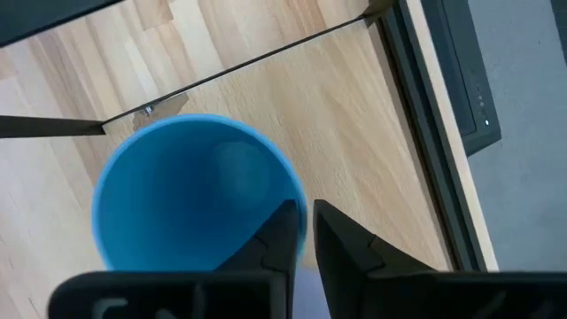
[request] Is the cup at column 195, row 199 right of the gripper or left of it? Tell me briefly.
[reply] Left!
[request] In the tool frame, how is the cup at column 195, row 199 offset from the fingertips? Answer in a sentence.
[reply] Go 59 mm left, 21 mm down and 48 mm forward.
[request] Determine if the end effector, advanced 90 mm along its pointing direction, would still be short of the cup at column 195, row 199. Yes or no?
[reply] no
